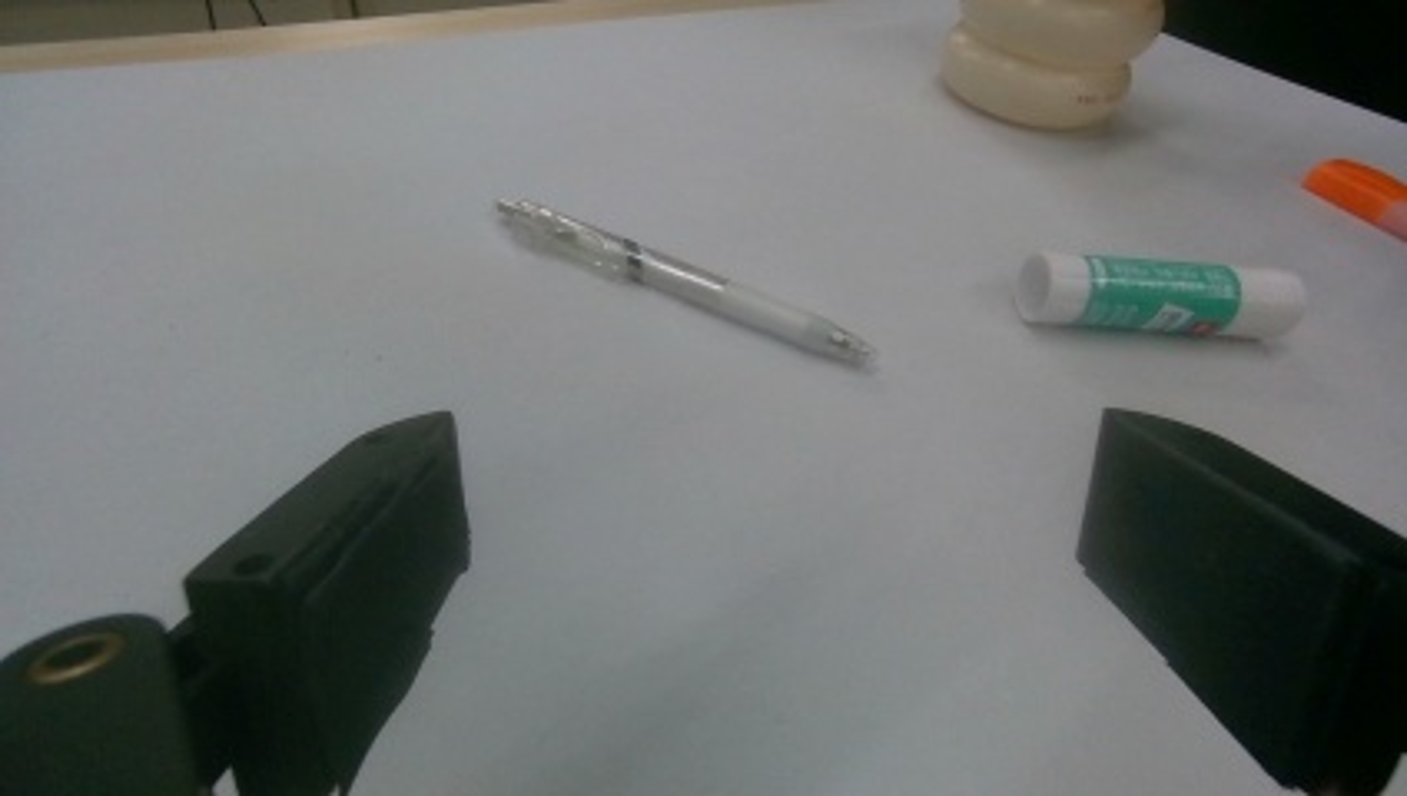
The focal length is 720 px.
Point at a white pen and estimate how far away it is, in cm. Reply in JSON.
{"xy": [589, 243], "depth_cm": 26.0}
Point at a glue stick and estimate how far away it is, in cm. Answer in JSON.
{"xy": [1199, 300], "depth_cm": 25.0}
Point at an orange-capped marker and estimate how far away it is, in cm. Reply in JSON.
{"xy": [1352, 184], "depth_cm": 35.5}
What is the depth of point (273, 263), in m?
0.238
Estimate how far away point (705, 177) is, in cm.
30.8
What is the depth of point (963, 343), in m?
0.250
